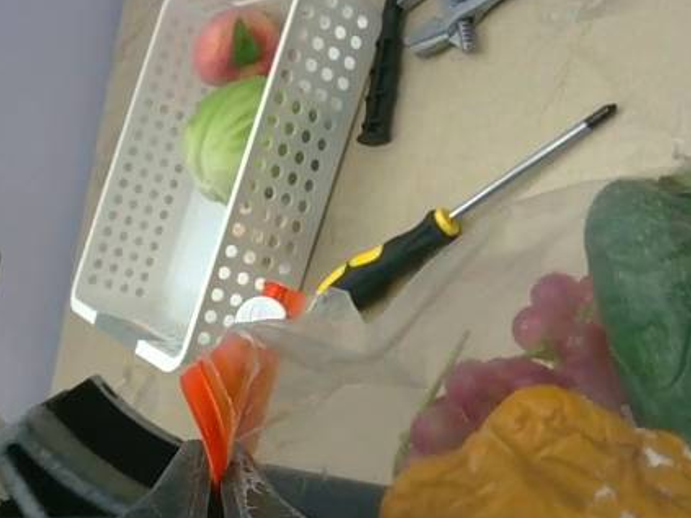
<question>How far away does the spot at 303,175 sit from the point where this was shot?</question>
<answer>489 mm.</answer>
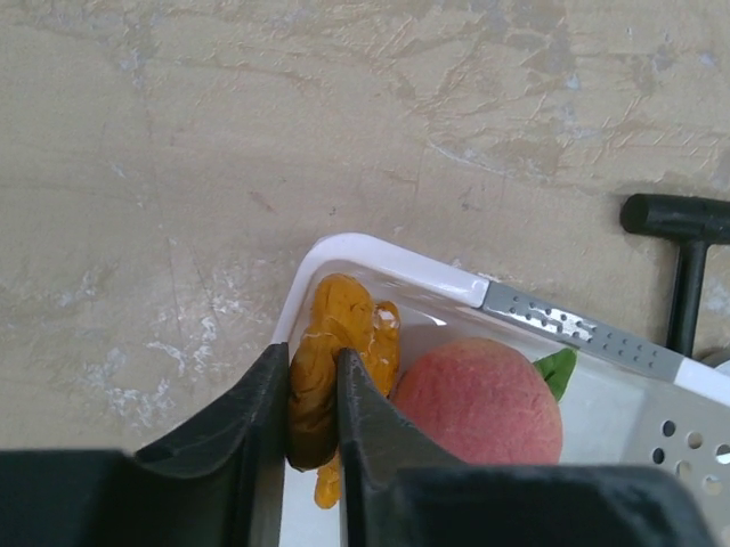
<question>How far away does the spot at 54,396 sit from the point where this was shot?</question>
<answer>240 mm.</answer>
